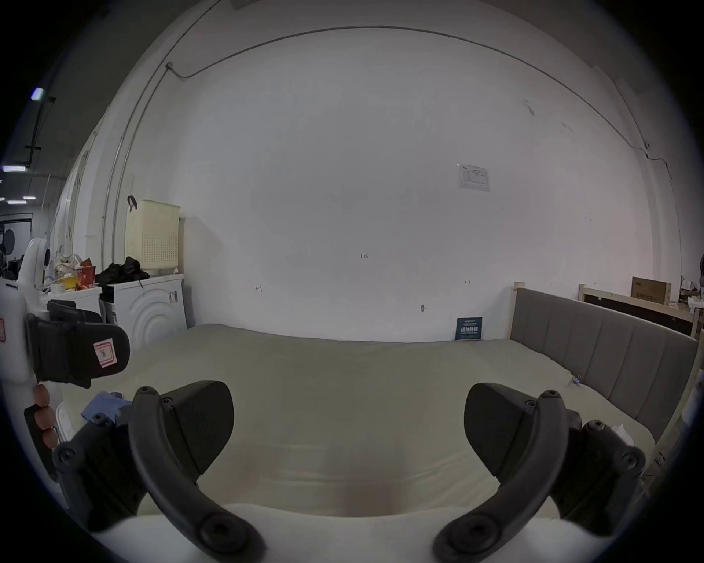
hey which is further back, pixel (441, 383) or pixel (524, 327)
pixel (524, 327)
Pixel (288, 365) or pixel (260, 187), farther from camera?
pixel (260, 187)
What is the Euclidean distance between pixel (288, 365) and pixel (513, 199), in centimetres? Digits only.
158.8
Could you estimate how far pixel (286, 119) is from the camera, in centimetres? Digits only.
106.0
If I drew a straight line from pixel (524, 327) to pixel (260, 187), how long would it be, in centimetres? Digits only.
173.7
